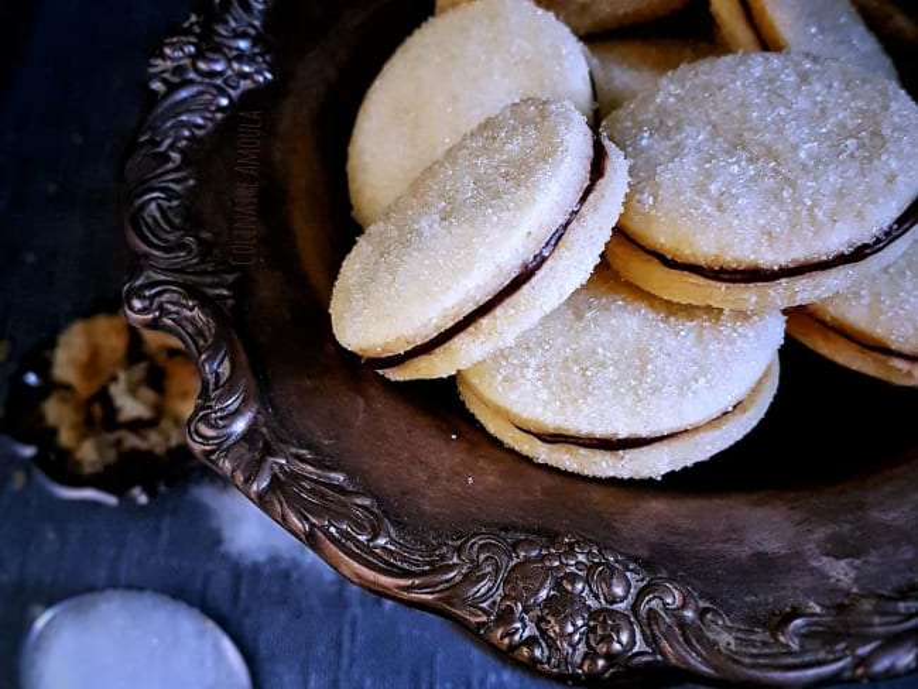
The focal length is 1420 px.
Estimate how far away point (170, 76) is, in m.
0.278
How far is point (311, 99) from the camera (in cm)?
28.2
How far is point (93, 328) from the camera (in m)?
0.318
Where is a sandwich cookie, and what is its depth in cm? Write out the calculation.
Location: (629, 383)
Edge pixels: (465, 400), (776, 366)
Span in the image = √((776 − 465)² + (400 − 366)²) = 313 px
True span ≈ 5.3 cm
Depth = focal length × true span / span in the image = 1420 × 5.3 / 313 = 24.0 cm
